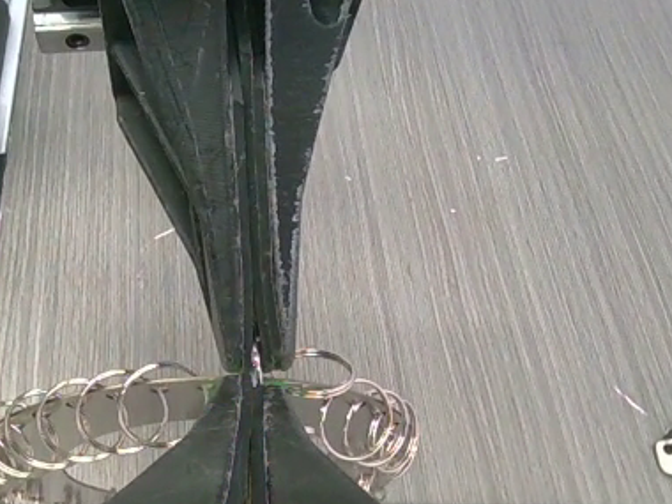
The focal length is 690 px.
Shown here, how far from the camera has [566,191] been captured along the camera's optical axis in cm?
50.8

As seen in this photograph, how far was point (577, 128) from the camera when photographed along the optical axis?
0.547 metres

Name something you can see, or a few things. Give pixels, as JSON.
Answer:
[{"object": "keyring", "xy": [75, 416]}]

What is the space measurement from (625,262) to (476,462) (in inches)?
7.49

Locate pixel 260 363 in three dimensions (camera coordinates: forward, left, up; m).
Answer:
(0.157, 0.017, -0.026)

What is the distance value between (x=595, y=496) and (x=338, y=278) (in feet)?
0.615

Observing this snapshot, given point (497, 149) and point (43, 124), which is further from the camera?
point (497, 149)

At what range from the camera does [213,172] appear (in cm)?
13.5

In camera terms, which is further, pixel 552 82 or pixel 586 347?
pixel 552 82

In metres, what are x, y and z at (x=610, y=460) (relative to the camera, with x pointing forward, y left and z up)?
(0.399, -0.155, -0.119)

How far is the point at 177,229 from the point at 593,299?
356mm

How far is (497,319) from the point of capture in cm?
43.3

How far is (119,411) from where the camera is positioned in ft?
0.531

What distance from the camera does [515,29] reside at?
59.6 cm

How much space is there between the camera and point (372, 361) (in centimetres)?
39.5

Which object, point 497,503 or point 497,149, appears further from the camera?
point 497,149

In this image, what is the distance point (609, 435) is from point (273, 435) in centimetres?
35.4

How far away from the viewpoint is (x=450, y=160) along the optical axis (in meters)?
0.497
